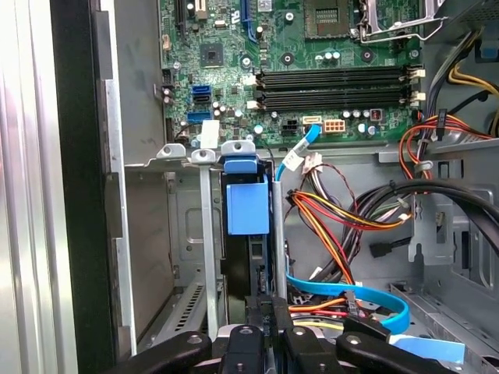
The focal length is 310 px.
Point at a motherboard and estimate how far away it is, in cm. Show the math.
Position in the image: (269, 68)
Opposite edges: (163, 73), (419, 73)
Apparent size = 419 - 163 = 256 px
Actual size ~ 23.2 cm
Distance = focal length * actual size / apparent size = 310 * 23.2 / 256 = 28.1 cm
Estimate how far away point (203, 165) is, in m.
0.160
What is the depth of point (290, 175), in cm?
30.5
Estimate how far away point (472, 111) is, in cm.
29.9
